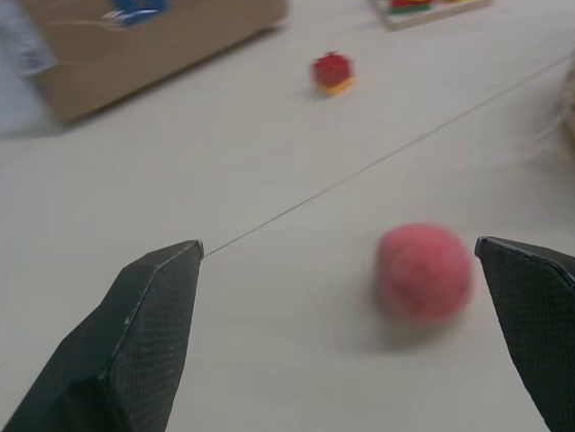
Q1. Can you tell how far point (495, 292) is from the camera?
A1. Maybe 9.4 centimeters.

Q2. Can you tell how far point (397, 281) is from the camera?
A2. Maybe 20.4 centimeters.

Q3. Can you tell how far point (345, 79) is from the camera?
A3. Maybe 42.5 centimeters.

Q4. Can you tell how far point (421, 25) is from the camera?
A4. Maybe 50.5 centimeters.

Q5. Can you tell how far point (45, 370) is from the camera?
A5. Maybe 5.8 centimeters.

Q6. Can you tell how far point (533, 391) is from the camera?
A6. Maybe 7.7 centimeters.

